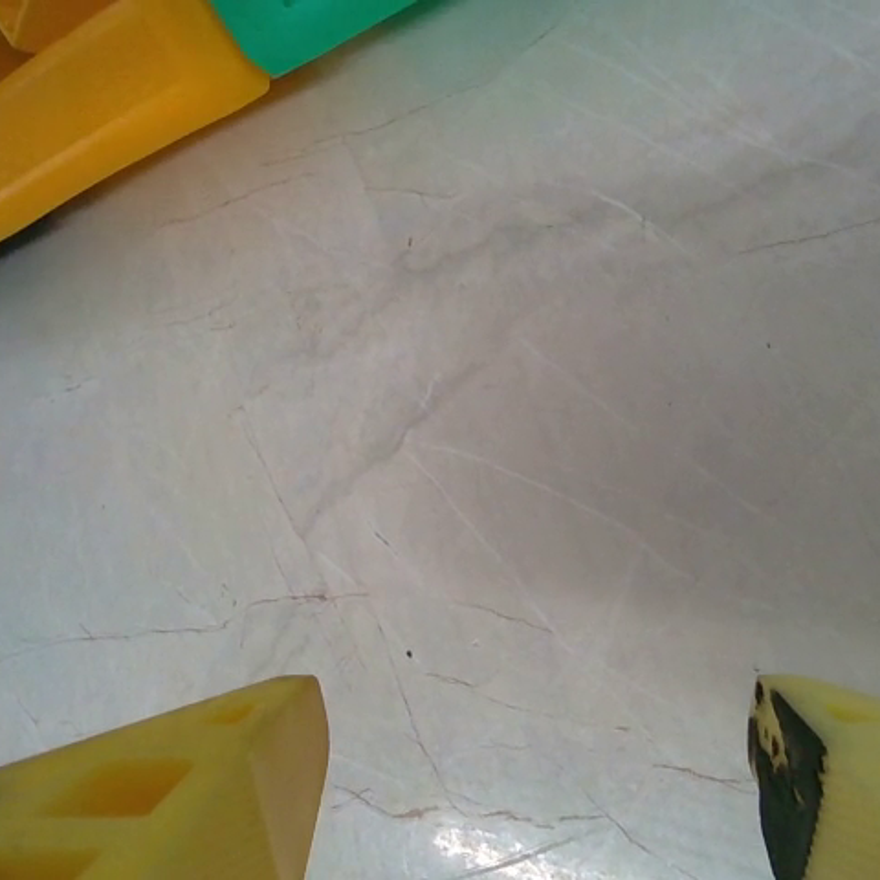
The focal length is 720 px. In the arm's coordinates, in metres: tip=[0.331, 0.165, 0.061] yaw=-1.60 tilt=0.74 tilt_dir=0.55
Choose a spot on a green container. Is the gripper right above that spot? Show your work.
Green container: at (283, 35)
Going straight down, the gripper lands at: (653, 658)
Offset right in the picture ≈ -0.064 m
Offset up in the picture ≈ 0.128 m
Picture right, in the arm's axes = (cos(yaw), sin(yaw)) = (cos(-1.60), sin(-1.60)) = (-0.029, -1.000)
Picture up, in the arm's axes = (-sin(yaw), cos(yaw)) = (1.000, -0.029)
Move = offset right · picture right + offset up · picture up = -0.064 · (-0.029, -1.000) + 0.128 · (1.000, -0.029) = (0.130, 0.060) m
Goal = tip + move = (0.331, 0.165) + (0.130, 0.060) = (0.461, 0.225) m
Distance to move = √(0.130² + 0.060²) = 0.143 m
Lined up (within 0.02 m)? 0.143 ≥ 0.02, so no
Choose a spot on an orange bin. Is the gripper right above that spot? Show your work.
Orange bin: at (149, 72)
Going straight down, the gripper lands at: (653, 658)
Offset right in the picture ≈ -0.102 m
Offset up in the picture ≈ 0.130 m
Picture right, in the arm's axes = (cos(yaw), sin(yaw)) = (cos(-1.60), sin(-1.60)) = (-0.029, -1.000)
Picture up, in the arm's axes = (-sin(yaw), cos(yaw)) = (1.000, -0.029)
Move = offset right · picture right + offset up · picture up = -0.102 · (-0.029, -1.000) + 0.130 · (1.000, -0.029) = (0.133, 0.098) m
Goal = tip + move = (0.331, 0.165) + (0.133, 0.098) = (0.464, 0.263) m
Distance to move = √(0.133² + 0.098²) = 0.165 m
Lined up (within 0.02 m)? 0.165 ≥ 0.02, so no
